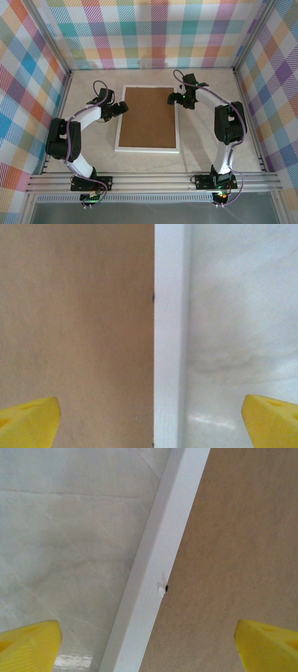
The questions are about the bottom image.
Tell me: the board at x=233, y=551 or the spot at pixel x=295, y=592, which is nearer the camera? the board at x=233, y=551
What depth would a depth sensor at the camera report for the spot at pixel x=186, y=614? 15.9 centimetres
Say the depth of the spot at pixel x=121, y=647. 11.6 centimetres
